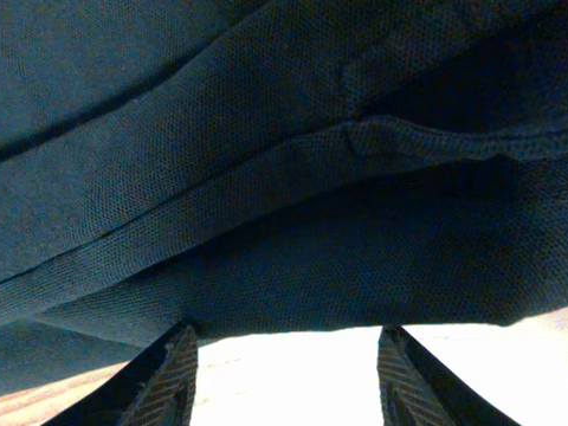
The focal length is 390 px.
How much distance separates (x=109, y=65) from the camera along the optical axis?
109 millimetres

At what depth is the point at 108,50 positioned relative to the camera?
0.354ft

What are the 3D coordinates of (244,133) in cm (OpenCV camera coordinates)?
(-0.9, -1.8, 8.6)

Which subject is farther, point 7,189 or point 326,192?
point 7,189

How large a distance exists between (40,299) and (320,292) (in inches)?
3.21

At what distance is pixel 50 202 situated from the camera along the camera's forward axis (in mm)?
109

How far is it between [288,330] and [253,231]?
1.07 inches

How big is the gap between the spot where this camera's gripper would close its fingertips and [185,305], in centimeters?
3.3

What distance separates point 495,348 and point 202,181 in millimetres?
93

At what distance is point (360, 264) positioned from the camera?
0.298 ft

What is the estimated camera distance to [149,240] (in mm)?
98

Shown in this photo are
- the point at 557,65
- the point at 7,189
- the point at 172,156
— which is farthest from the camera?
the point at 7,189

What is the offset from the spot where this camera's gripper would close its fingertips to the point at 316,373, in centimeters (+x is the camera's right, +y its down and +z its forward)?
(1.0, 1.7, 2.8)

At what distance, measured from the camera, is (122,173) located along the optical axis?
0.096 m

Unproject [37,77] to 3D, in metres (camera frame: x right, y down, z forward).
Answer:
(-0.075, -0.041, 0.116)

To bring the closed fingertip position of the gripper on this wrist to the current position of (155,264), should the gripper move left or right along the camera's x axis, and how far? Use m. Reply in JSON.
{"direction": "left", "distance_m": 0.037}

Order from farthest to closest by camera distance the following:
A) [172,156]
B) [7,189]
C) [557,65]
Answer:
[7,189] > [172,156] > [557,65]

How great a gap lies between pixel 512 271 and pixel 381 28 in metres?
0.055

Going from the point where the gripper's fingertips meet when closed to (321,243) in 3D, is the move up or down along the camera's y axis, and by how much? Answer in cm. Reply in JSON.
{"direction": "up", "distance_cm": 2.7}

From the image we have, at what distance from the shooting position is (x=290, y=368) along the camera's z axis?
4.90 inches

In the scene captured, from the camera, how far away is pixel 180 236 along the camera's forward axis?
9.7cm

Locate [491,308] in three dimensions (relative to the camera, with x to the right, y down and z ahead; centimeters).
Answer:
(4.4, 2.0, 8.0)

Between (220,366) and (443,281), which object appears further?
(220,366)

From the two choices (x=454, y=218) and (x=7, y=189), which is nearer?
(x=454, y=218)

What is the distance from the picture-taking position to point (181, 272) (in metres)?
0.107

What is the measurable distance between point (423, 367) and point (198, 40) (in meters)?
0.094

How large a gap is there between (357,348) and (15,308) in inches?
4.13
